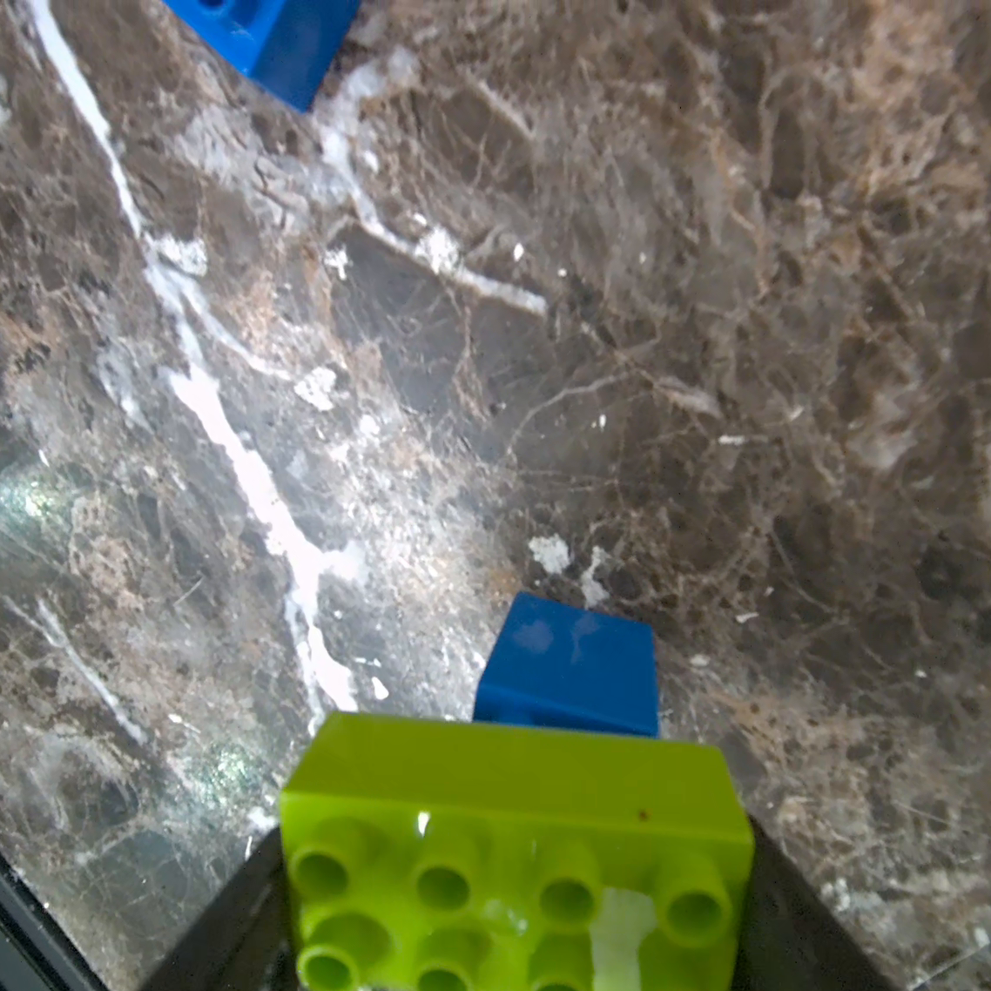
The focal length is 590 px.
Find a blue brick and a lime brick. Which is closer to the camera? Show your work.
Blue brick: pixel (569, 672), depth ≈ 11.0 cm
Lime brick: pixel (522, 865), depth ≈ 7.8 cm
Depths: 7.8 < 11.0
Closer: lime brick
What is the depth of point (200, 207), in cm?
12.7
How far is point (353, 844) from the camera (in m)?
0.077
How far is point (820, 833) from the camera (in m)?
0.139
